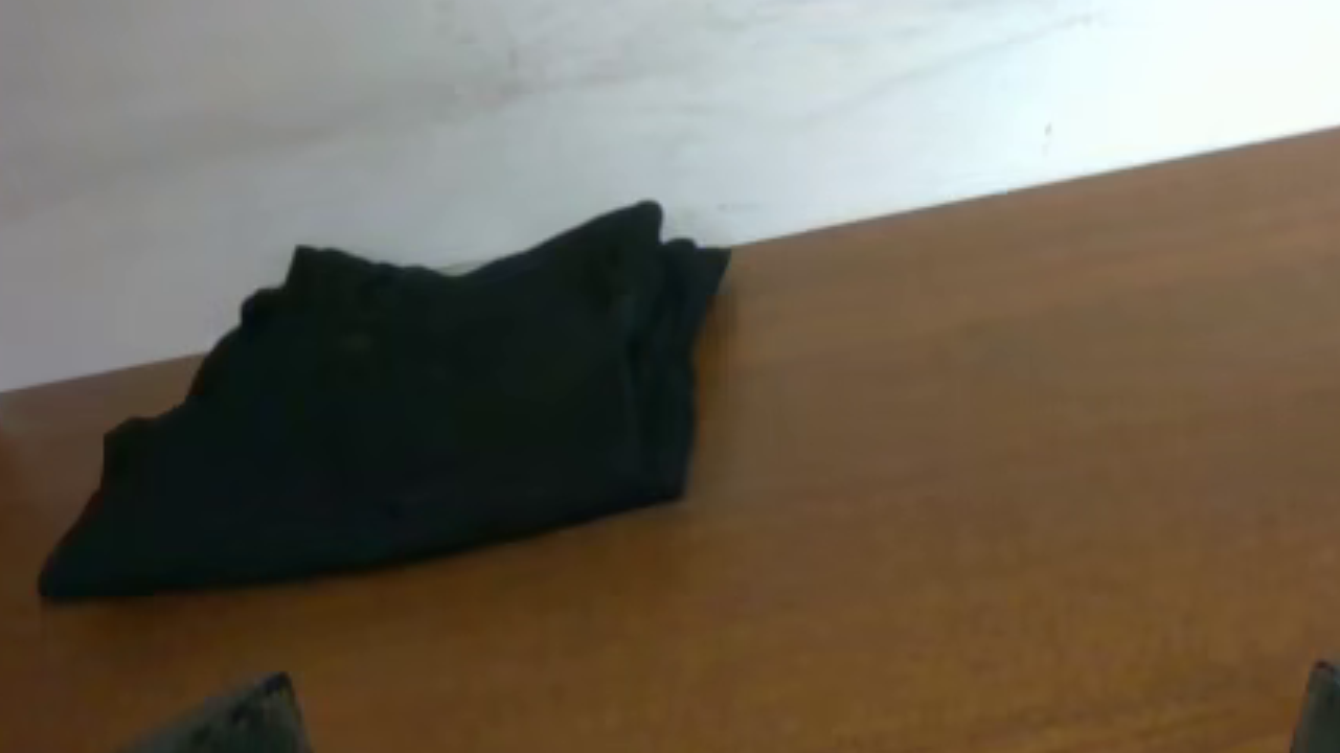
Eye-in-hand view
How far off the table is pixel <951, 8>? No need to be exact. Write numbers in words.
One hundred seventeen millimetres.
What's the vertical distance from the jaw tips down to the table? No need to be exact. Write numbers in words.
One hundred seventy-four millimetres.
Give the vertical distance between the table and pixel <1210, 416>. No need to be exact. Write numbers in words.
Zero millimetres.
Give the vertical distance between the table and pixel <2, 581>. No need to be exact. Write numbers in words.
Zero millimetres.
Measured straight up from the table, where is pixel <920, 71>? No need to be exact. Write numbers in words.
Eighty-five millimetres.
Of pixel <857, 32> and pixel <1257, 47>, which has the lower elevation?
Pixel <1257, 47>.
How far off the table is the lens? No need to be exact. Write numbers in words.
Two hundred fifty millimetres.
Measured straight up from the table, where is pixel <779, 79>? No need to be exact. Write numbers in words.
Ninety-eight millimetres.
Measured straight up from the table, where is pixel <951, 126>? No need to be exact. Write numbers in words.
Forty-nine millimetres.
